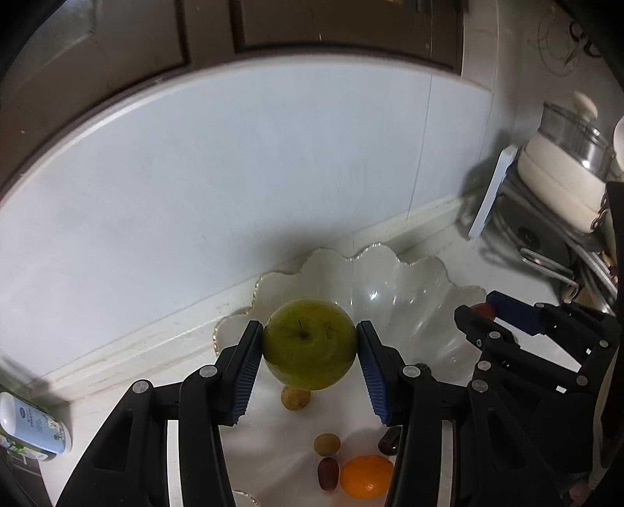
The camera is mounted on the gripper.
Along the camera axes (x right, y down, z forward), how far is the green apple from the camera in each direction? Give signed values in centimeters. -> (0.0, 3.2, 10.1)
